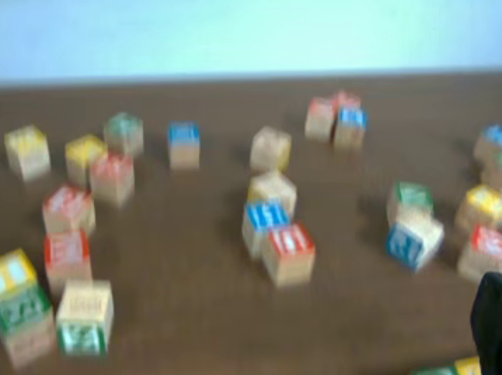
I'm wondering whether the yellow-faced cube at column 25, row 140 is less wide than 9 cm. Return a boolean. True
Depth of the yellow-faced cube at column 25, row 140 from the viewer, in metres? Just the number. 0.439
